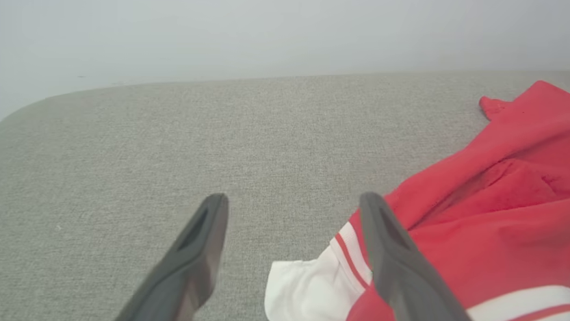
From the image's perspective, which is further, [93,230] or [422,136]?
[422,136]

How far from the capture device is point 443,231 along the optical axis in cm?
18.5

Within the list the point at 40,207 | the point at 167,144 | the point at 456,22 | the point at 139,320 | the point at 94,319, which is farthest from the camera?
the point at 456,22

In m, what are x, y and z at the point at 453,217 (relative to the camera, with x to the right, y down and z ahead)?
(0.106, 0.036, 0.203)

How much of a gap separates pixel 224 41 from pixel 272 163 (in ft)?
1.293

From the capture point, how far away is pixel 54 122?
1.293 ft

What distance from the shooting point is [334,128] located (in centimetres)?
32.5

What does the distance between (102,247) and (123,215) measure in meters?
0.029

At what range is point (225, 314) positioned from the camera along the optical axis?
19.2 centimetres

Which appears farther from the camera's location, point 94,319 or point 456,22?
point 456,22

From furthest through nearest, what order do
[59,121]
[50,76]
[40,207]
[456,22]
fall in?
[50,76] > [456,22] > [59,121] > [40,207]

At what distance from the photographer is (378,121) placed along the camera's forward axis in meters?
0.330

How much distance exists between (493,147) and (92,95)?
18.26 inches

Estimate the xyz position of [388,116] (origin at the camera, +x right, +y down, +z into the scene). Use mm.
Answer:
(104, -45, 336)

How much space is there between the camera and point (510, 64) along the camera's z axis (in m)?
0.615

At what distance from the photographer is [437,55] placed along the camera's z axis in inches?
24.02

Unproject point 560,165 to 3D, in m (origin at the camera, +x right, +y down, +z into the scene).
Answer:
(0.207, 0.003, 0.234)

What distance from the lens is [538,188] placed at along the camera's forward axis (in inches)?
8.57

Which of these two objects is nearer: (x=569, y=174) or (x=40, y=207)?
(x=569, y=174)

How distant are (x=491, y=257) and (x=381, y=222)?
0.106 metres

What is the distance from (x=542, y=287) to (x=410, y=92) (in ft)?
0.918

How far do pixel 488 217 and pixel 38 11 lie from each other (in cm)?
72.0

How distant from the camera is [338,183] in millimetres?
264
